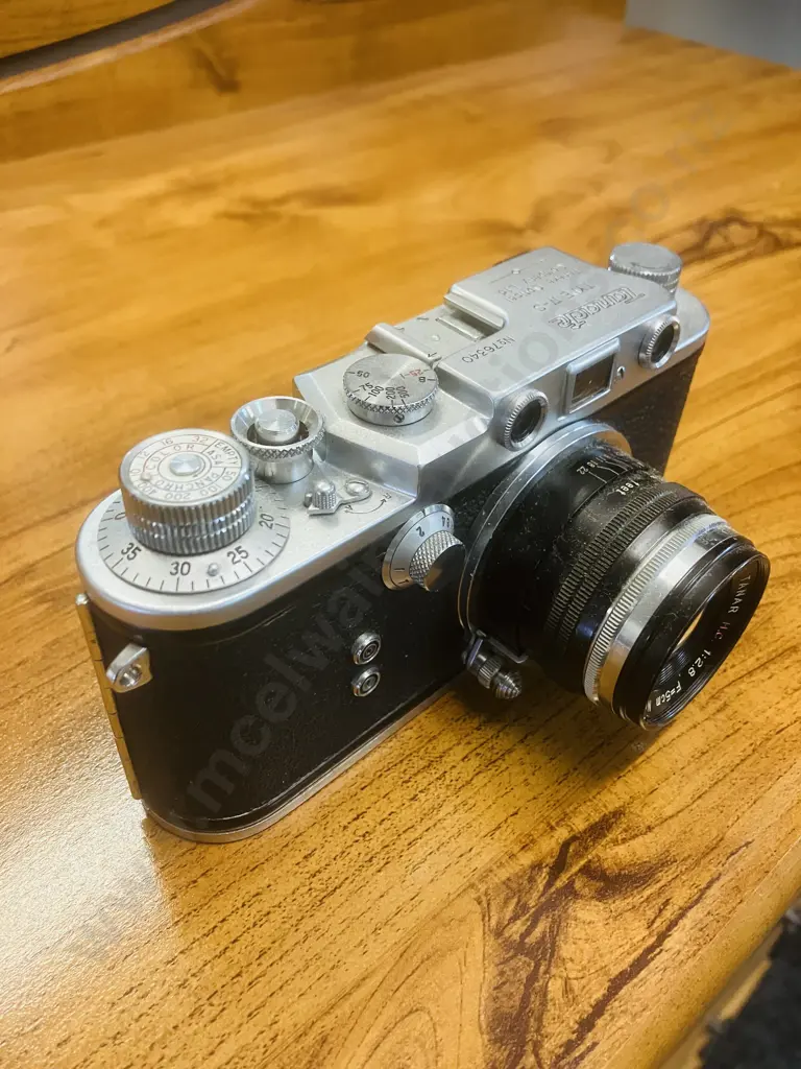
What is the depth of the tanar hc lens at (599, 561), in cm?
14.9
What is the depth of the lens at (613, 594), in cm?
14.9
